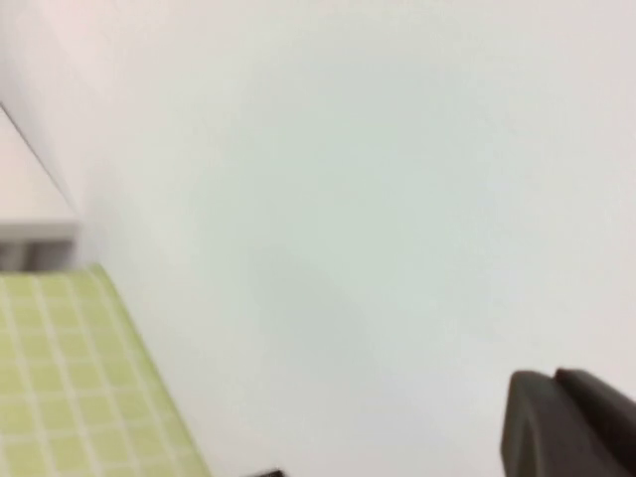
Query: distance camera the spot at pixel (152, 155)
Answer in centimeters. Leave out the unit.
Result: 63.2
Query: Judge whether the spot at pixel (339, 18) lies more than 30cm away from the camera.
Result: yep
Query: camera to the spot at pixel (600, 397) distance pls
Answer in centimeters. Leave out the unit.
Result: 10.2
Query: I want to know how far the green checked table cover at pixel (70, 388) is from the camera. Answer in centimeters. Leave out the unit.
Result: 60.9
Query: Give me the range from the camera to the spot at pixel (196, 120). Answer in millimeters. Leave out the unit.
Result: 562
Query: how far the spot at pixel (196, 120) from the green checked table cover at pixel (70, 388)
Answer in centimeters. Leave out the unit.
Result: 29.5
